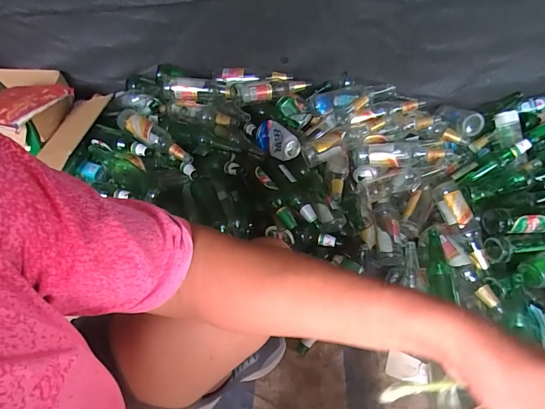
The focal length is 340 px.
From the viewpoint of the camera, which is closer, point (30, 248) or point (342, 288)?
point (30, 248)

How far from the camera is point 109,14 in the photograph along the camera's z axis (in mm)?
1024

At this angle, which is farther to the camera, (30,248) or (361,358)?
(361,358)

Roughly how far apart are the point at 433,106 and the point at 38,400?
123.2 cm

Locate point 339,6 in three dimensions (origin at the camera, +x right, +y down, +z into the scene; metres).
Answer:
(0.200, -0.595, 1.033)

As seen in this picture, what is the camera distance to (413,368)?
2.719ft

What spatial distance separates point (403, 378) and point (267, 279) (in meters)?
0.682

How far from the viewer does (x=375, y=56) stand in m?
1.057

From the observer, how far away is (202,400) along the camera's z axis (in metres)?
0.723

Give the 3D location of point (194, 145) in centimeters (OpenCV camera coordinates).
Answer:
(-23.8, -18.2, 105.9)

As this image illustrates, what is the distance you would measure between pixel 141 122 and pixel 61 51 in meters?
0.444

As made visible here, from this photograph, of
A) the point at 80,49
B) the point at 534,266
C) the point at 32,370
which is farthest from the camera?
the point at 80,49

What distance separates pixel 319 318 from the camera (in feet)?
1.019

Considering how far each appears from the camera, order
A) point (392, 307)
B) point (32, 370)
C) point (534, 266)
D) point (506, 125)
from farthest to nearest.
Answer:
point (506, 125) → point (534, 266) → point (392, 307) → point (32, 370)

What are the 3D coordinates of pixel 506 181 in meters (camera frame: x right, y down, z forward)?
(0.636, -0.063, 0.935)

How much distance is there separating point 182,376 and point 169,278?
0.163 metres

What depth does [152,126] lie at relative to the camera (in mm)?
1045

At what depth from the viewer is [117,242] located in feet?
0.895

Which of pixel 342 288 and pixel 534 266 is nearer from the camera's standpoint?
pixel 342 288

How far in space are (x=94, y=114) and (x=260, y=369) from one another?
97.2 centimetres

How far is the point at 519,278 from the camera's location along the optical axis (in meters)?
0.804

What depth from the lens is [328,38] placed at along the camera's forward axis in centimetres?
106.0

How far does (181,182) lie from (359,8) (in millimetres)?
733
